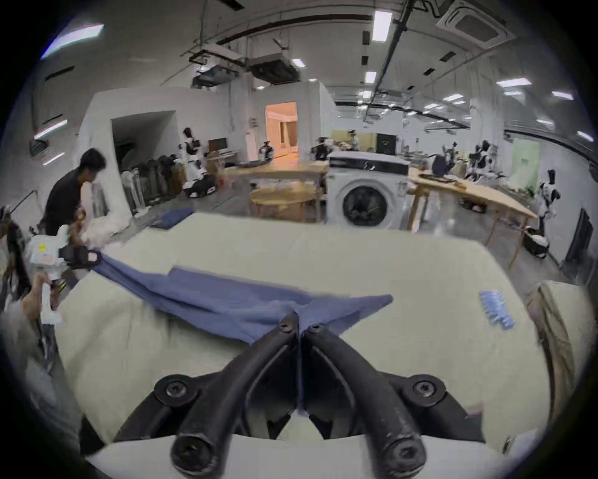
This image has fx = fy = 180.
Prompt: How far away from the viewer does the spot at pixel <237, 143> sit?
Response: Roughly 208.0 in.

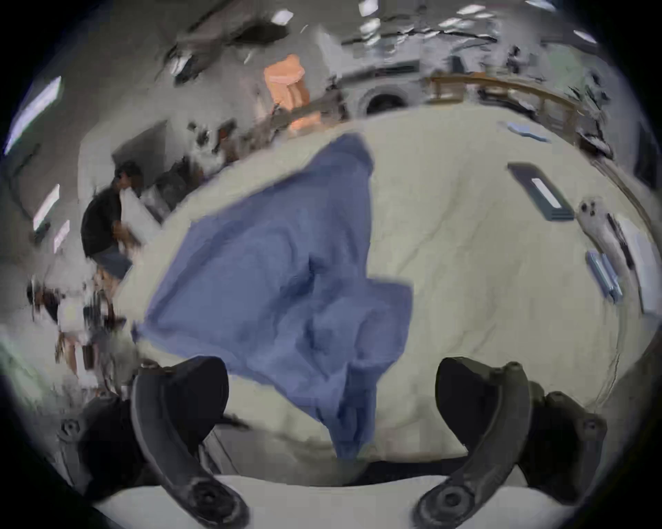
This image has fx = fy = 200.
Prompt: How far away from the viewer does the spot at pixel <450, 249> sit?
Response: Roughly 9.1 in.

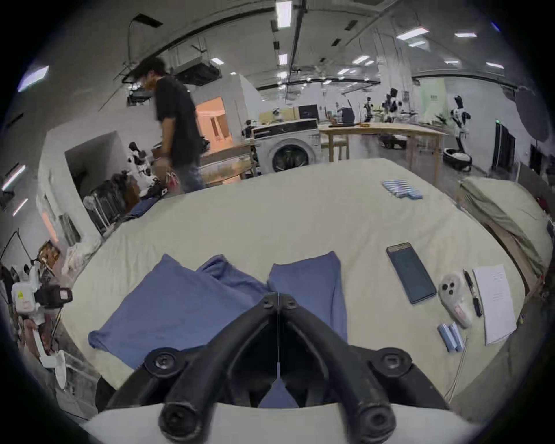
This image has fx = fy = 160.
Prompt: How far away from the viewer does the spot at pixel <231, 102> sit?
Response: Roughly 188.9 in.

